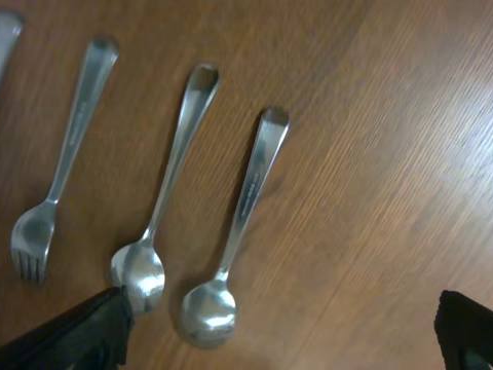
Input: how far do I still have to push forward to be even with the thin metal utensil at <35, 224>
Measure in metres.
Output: ~0.13 m
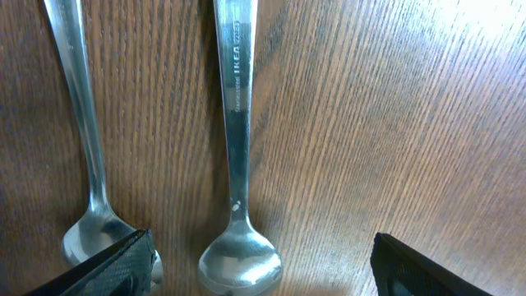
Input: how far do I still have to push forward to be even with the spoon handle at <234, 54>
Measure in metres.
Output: ~0.03 m
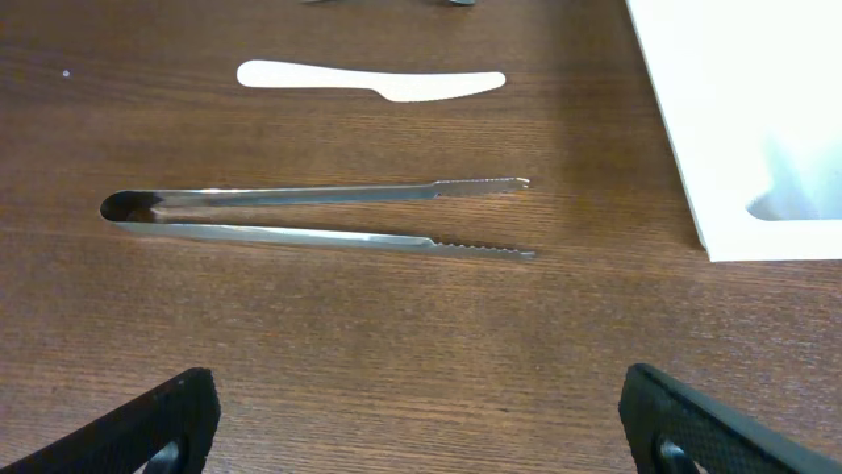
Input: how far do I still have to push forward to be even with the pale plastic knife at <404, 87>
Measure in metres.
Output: ~0.21 m
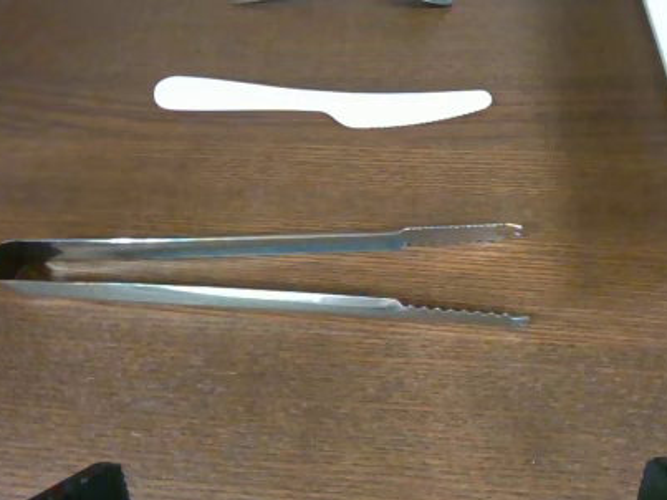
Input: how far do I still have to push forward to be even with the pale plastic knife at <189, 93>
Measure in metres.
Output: ~0.23 m
